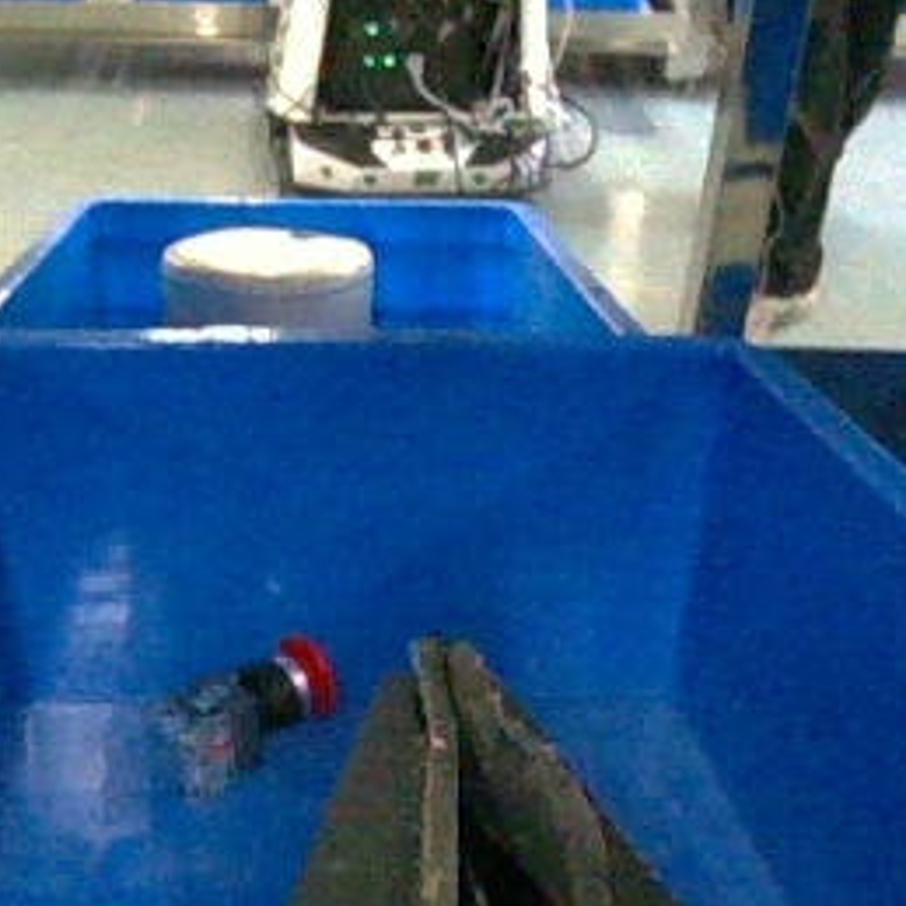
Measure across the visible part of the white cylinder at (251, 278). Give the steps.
Real span ~ 13.8 cm
Endpoints: (162, 276), (372, 281)
Apparent span = sqrt((372 - 162)**2 + (281 - 276)**2) = 210 px
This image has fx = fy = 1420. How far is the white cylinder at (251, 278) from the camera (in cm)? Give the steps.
Distance = focal length * real span / apparent span = 1420 * 13.8 / 210 = 93.3 cm
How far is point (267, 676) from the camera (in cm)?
60.0
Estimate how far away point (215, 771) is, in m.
0.572
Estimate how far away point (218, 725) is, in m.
0.570
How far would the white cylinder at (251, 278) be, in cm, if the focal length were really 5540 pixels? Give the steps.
Distance = focal length * real span / apparent span = 5540 * 13.8 / 210 = 364.1 cm
